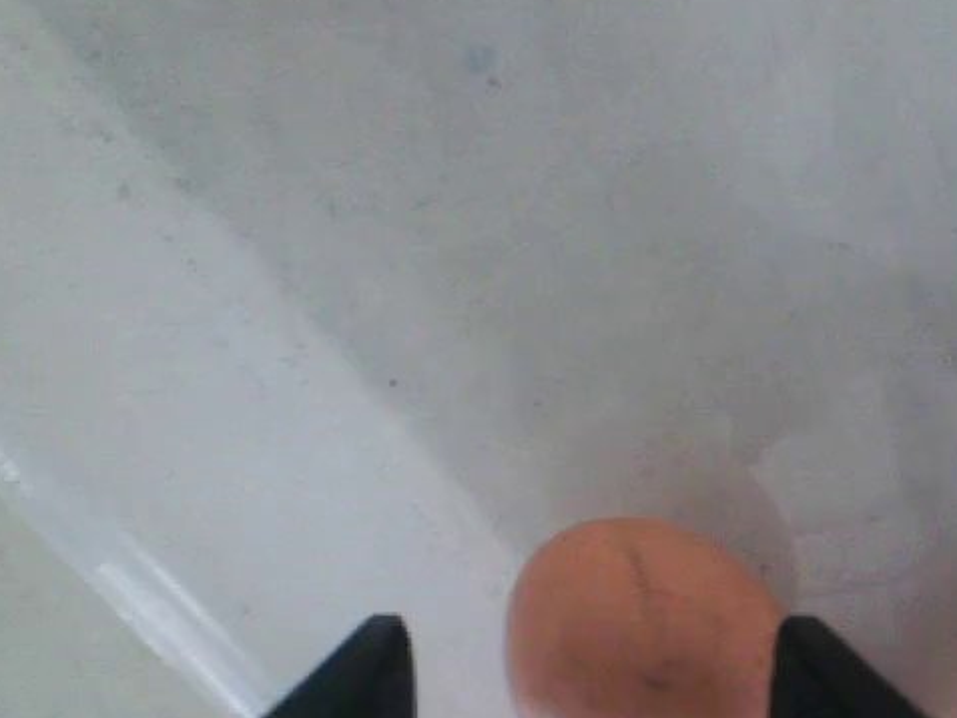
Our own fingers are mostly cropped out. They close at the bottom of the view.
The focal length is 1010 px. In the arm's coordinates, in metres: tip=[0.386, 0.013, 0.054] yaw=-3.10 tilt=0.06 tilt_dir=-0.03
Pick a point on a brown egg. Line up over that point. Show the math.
Brown egg: at (641, 626)
Where the gripper would land: (603, 605)
Offset right in the image ≈ 0.006 m
Offset up in the image ≈ -0.002 m
Image right, in the arm's axes = (cos(yaw), sin(yaw)) = (cos(-3.10), sin(-3.10)) = (-0.999, -0.042)
Image up, in the arm's axes = (-sin(yaw), cos(yaw)) = (0.042, -0.999)
Move = offset right × image right + offset up × image up = 0.006 × (-0.999, -0.042) + (-0.002) × (0.042, -0.999) = (-0.006, 0.002) m
Target = tip + move = (0.386, 0.013) + (-0.006, 0.002) = (0.380, 0.015) m
Length of the move = √((-0.006)² + 0.002²) = 0.006 m
Lined up before moving (within 0.02 m)? 0.006 < 0.02, so yes
